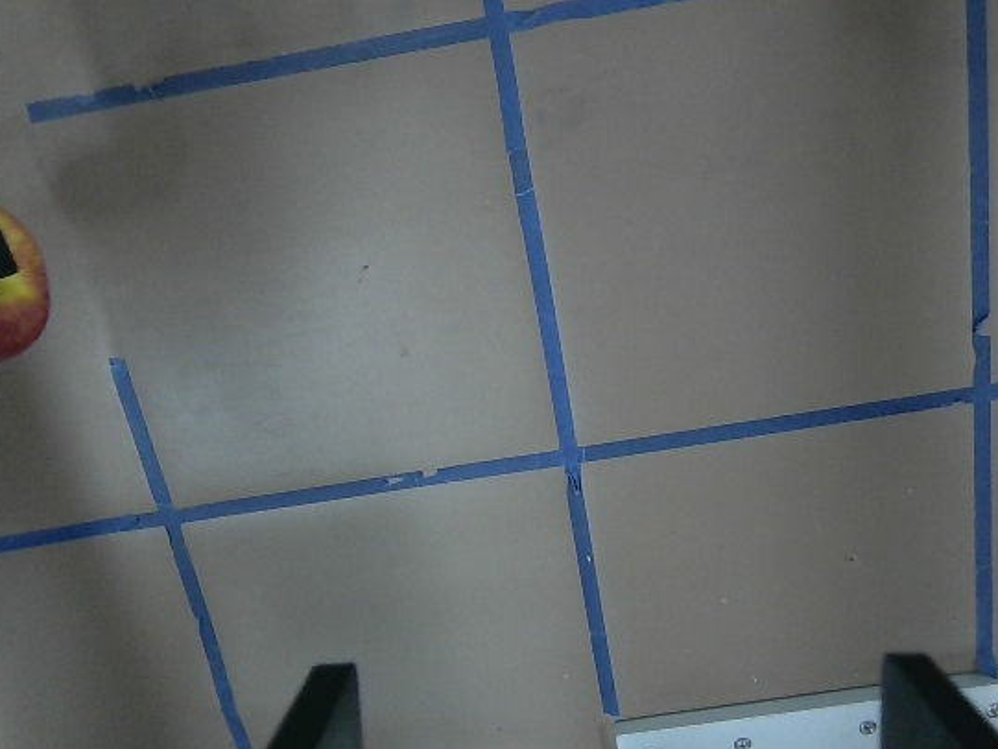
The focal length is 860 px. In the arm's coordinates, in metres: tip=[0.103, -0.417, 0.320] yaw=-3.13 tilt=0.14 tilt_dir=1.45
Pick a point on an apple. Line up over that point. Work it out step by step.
Apple: at (0, 318)
Going straight down, the gripper lands at: (584, 330)
Error right in the image ≈ -0.258 m
Error up in the image ≈ 0.029 m
Image right, in the arm's axes = (cos(yaw), sin(yaw)) = (cos(-3.13), sin(-3.13)) = (-1.000, -0.012)
Image up, in the arm's axes = (-sin(yaw), cos(yaw)) = (0.012, -1.000)
Move = error right × image right + error up × image up = -0.258 × (-1.000, -0.012) + 0.029 × (0.012, -1.000) = (0.258, -0.026) m
New position = tip + move = (0.103, -0.417) + (0.258, -0.026) = (0.361, -0.443) m
Length of the move = √(0.258² + (-0.026)²) = 0.259 m
Lined up before moving (within 0.02 m)? 0.259 ≥ 0.02, so no
